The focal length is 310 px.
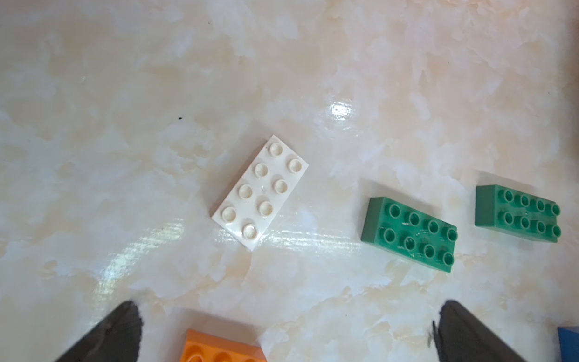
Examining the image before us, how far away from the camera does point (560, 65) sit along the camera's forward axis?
312 mm

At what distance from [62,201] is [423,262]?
236mm

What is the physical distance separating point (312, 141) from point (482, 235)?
16.2 cm

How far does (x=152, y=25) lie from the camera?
0.211 m

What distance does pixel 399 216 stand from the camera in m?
0.226

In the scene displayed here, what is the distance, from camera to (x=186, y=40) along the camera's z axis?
8.51 inches

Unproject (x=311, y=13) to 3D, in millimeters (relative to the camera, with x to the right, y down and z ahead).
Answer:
(18, -130, 244)

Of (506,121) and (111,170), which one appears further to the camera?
(506,121)

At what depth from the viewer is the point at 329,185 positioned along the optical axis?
0.235m

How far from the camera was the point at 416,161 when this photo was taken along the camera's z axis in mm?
256

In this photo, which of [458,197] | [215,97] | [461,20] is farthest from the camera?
[461,20]

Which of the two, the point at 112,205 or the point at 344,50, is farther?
the point at 344,50

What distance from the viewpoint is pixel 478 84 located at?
0.281m

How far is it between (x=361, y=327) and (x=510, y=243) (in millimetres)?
150

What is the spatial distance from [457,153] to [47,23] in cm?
31.9

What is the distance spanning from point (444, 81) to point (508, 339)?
20.2 cm

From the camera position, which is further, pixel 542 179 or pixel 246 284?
pixel 542 179

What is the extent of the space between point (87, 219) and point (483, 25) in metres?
0.366

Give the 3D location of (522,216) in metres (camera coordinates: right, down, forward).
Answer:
(0.182, 0.024, 0.249)

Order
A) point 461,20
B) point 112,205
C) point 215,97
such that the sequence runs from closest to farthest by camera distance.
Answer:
1. point 112,205
2. point 215,97
3. point 461,20

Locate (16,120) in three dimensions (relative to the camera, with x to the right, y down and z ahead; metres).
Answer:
(-0.164, -0.035, 0.187)

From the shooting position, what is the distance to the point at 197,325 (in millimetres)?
206

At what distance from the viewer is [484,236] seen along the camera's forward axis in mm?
266
